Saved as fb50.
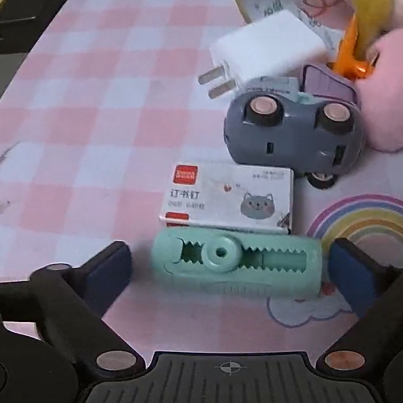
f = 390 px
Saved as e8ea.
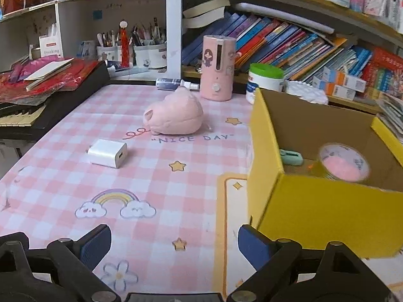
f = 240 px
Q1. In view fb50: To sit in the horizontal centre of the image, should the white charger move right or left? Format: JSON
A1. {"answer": "left"}

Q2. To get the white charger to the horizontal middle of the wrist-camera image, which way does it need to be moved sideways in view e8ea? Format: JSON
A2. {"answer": "right"}

